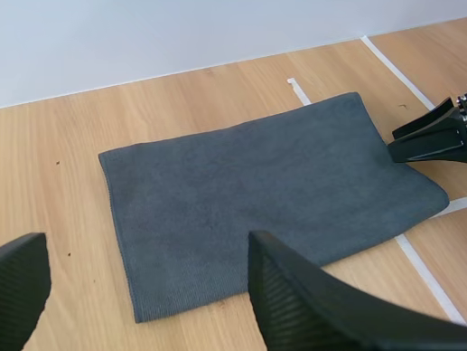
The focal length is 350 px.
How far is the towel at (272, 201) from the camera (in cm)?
40.3
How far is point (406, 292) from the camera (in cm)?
33.9
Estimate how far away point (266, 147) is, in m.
0.432
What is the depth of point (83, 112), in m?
0.476
